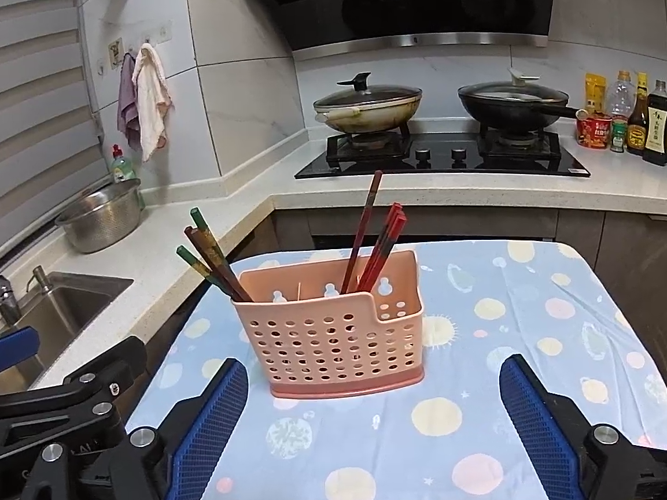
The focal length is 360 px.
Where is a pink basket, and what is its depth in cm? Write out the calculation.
Pixel: (316, 344)
Endpoints: (249, 338), (421, 317)
Size in the image = √((421 − 249)² + (338 − 317)²) = 173 px
Real size ≈ 17.8 cm
Depth = focal length × real size ÷ size in the image = 360 × 17.8 ÷ 173 = 37.0 cm
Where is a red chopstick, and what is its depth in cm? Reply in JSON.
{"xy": [371, 274], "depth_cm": 31.9}
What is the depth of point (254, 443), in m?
0.345
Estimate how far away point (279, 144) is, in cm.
113.5
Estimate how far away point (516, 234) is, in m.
0.779
